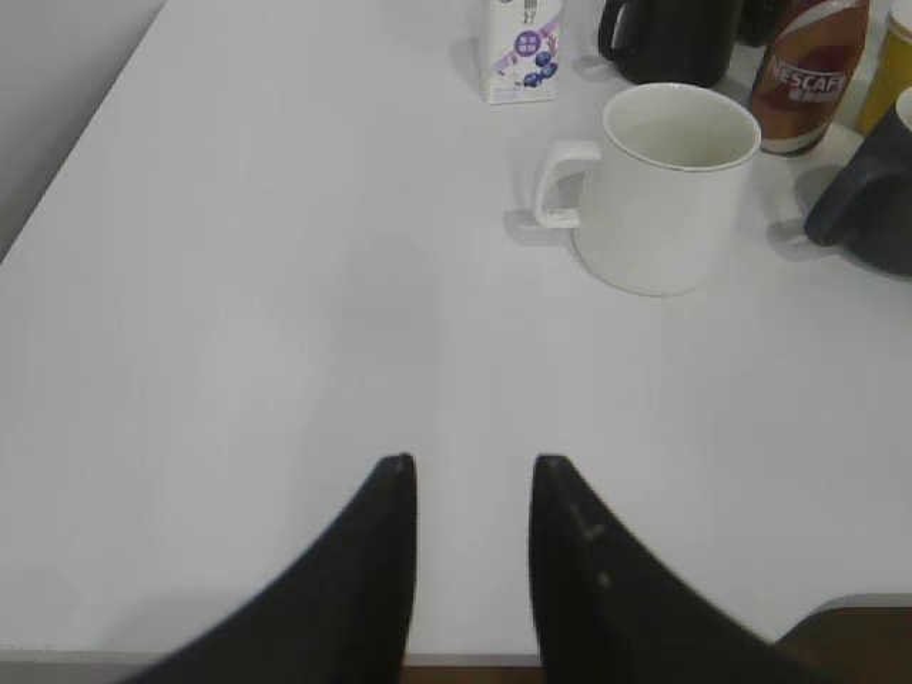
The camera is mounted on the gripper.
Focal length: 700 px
Operator: Work out where to send the fingers, relative to themselves, to reach the Nescafe bottle located at x=815, y=49. Round it.
Robot: right 9 inches, up 3 inches and forward 15 inches
